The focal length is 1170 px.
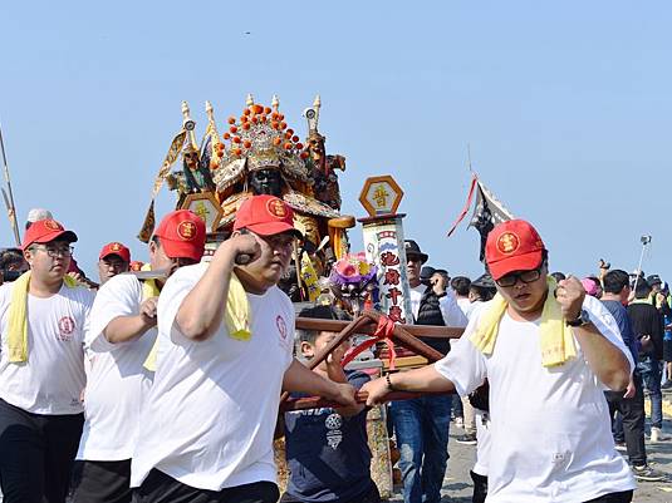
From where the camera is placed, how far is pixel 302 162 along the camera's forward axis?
18281 mm

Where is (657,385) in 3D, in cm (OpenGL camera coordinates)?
(428, -179, -1553)

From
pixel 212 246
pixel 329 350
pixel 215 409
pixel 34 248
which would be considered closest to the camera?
pixel 215 409

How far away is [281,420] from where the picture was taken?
654 centimetres

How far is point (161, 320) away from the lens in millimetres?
4671

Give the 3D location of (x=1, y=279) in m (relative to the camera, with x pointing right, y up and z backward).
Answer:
(-2.98, -0.25, -10.41)

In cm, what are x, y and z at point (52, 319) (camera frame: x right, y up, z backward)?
(-177, -42, -725)

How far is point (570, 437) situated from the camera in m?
4.68

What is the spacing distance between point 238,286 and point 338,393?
117 centimetres

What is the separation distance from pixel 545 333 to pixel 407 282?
5.60 metres

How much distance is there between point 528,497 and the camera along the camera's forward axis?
473cm

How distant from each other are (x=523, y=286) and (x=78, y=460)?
9.87 feet

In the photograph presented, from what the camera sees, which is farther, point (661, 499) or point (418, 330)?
point (661, 499)

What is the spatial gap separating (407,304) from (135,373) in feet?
13.8

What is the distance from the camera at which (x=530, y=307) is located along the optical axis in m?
4.75

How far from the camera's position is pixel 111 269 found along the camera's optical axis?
9.56m

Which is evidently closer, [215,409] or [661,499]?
[215,409]

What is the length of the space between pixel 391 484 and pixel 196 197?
5.30 metres

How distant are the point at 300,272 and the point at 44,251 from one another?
8592 millimetres

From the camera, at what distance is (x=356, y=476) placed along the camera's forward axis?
20.8 feet

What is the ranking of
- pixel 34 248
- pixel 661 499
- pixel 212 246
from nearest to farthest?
pixel 34 248 < pixel 661 499 < pixel 212 246

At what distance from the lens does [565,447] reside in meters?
4.68

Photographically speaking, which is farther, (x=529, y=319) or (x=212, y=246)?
(x=212, y=246)
